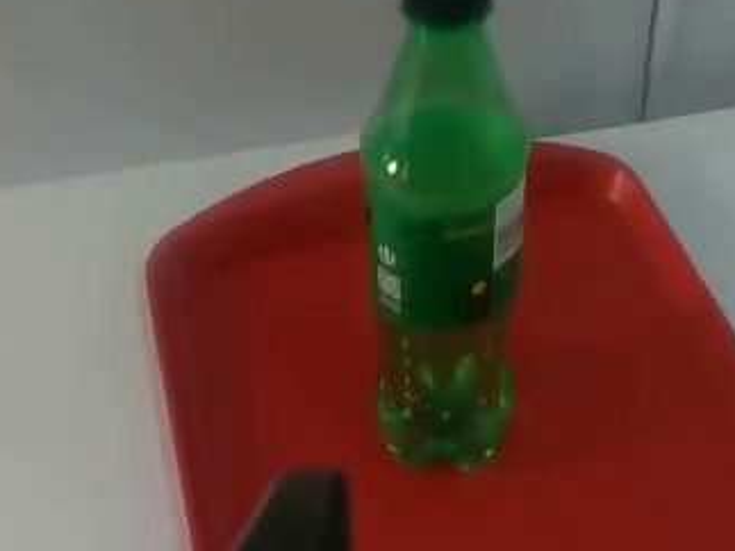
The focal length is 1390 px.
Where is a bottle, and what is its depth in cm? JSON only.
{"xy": [447, 140], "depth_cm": 48.0}
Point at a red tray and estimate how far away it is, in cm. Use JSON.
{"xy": [654, 540], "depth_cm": 56.4}
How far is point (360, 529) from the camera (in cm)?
57.1
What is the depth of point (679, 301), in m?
0.661
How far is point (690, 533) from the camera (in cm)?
56.6
